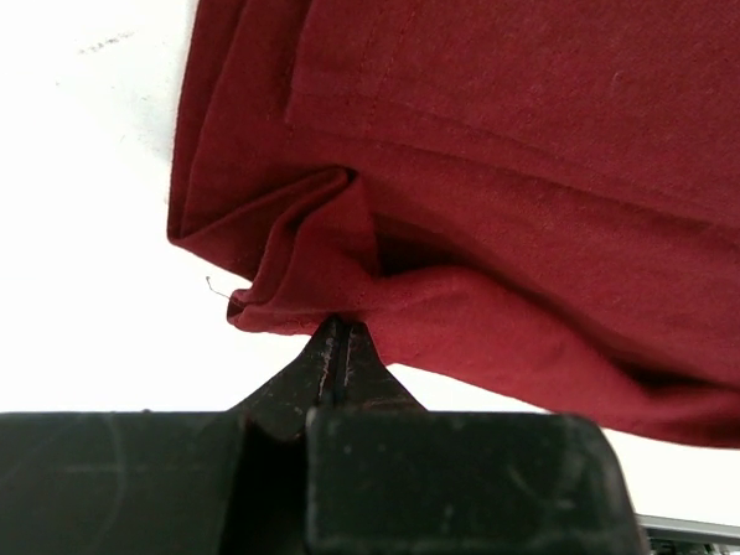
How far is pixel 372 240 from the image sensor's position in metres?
0.146

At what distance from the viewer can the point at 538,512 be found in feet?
0.099

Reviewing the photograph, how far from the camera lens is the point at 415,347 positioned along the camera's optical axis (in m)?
0.174

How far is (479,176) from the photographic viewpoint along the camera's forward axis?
130 millimetres

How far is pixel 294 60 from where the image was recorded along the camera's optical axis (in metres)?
0.104

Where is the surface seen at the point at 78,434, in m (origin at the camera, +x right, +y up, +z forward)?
(-0.020, -0.011, 0.033)

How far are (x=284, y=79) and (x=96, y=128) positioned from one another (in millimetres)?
52

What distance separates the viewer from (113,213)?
0.144 m

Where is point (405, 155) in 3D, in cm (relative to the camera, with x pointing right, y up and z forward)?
(0.9, 3.1, 12.4)

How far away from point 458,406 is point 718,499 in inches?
13.97

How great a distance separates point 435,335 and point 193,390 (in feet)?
0.447

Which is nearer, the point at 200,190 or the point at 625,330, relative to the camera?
the point at 200,190

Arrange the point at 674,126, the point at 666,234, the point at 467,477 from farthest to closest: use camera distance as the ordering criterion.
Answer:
the point at 666,234 → the point at 674,126 → the point at 467,477

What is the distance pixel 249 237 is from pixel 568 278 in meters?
0.105

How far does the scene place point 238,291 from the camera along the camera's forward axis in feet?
0.548

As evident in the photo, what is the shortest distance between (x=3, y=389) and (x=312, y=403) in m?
0.233

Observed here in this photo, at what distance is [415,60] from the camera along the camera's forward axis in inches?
4.12

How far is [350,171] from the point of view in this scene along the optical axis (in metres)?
0.130

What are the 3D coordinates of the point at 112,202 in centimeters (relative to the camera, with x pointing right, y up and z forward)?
(-7.5, 2.2, 14.0)

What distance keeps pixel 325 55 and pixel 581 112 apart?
6.1 centimetres

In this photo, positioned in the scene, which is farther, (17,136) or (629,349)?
(629,349)

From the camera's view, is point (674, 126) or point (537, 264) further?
point (537, 264)

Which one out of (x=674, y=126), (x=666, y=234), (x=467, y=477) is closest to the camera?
(x=467, y=477)
